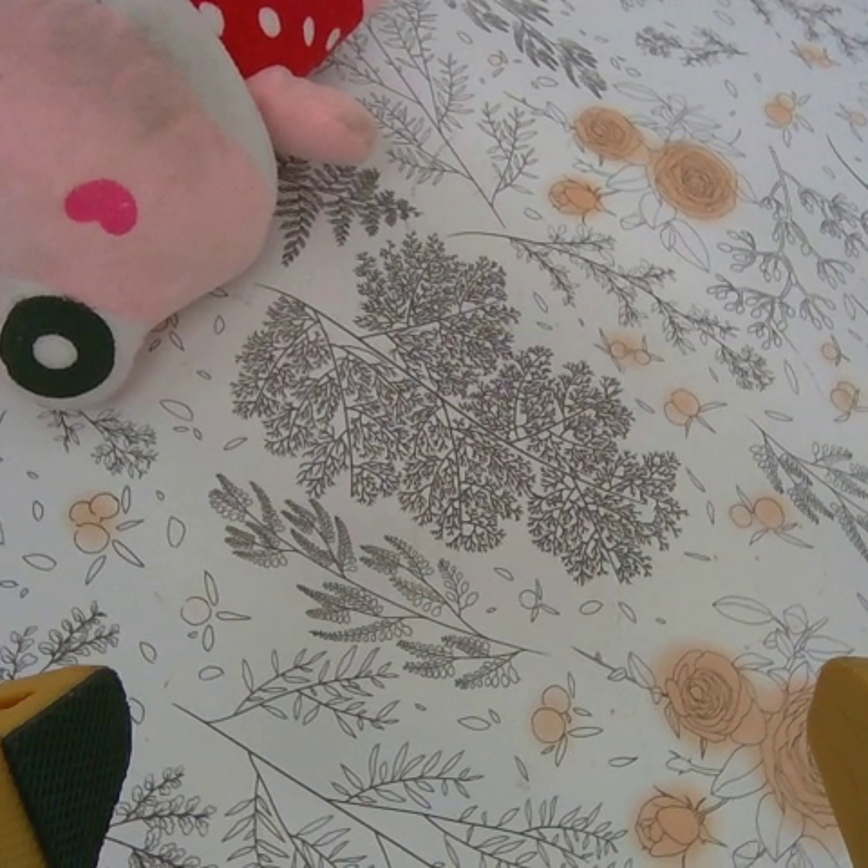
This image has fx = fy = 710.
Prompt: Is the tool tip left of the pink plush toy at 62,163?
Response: No

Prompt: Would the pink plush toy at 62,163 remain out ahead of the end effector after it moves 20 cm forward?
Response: No

